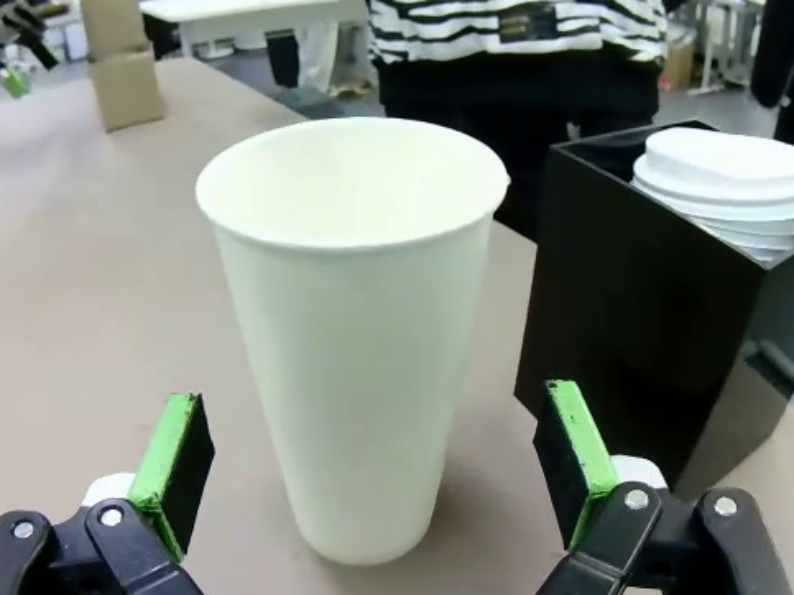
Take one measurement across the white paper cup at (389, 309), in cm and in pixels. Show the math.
Actual size: about 13.5 cm
Opposite edges: (331, 120), (440, 475)
Size in the image = sqrt((440 - 331)^2 + (475 - 120)^2) = 371 px
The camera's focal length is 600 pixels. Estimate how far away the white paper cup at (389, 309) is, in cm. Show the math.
Distance from the camera = focal length * actual size / size in the image = 600 * 13.5 / 371 = 21.8 cm
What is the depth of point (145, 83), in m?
0.73
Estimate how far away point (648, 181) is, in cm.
22.5
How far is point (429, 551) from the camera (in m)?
0.23
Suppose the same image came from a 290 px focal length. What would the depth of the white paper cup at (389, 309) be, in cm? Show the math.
Distance from the camera = focal length * actual size / size in the image = 290 * 13.5 / 371 = 10.6 cm
